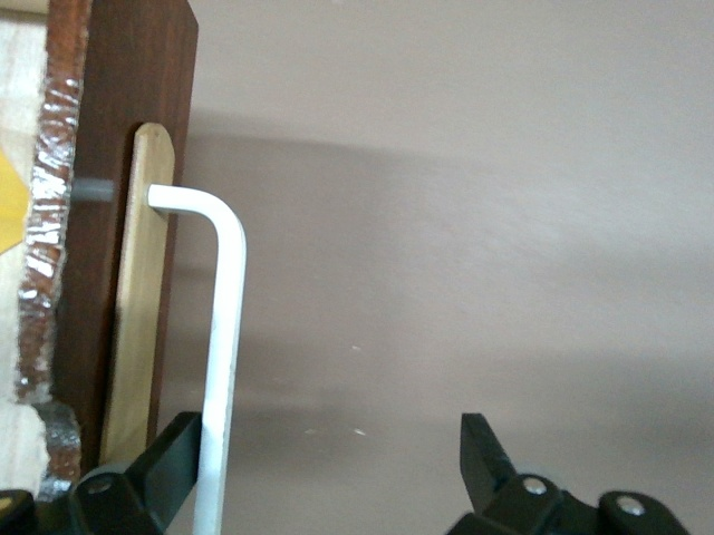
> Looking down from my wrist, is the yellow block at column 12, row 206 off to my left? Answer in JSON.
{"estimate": true}
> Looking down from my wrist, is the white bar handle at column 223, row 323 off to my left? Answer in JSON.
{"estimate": true}
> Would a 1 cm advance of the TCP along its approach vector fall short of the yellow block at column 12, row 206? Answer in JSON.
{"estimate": true}
